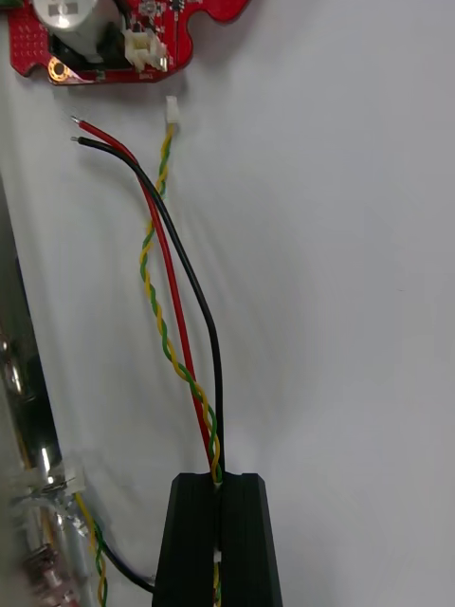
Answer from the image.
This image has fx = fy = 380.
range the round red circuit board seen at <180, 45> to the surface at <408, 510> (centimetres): 15.6
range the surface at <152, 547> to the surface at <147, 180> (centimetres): 12.1
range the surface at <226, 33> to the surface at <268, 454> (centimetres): 12.6
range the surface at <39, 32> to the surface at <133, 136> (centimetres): 3.5
